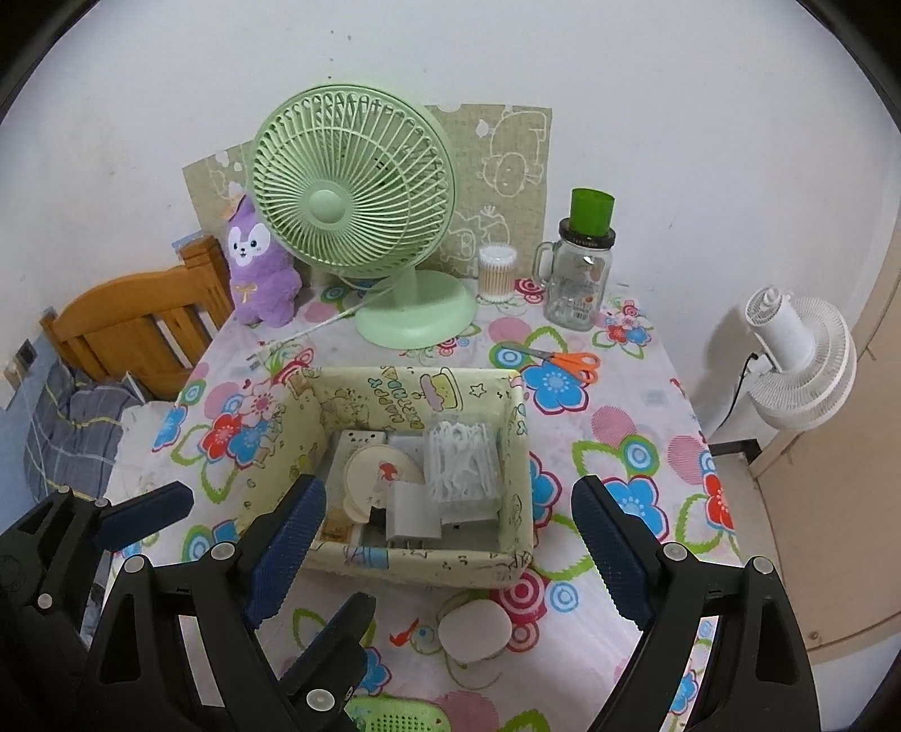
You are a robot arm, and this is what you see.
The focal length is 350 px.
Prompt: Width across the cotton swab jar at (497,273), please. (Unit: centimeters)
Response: approximately 5.2 centimeters

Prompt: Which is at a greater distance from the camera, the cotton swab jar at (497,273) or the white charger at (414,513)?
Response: the cotton swab jar

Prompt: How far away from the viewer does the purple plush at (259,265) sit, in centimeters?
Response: approximately 44.3 centimeters

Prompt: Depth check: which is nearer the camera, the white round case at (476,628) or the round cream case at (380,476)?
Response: the white round case

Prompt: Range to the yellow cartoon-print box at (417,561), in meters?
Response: approximately 0.182 meters

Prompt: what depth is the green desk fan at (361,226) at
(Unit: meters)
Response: approximately 0.288 meters

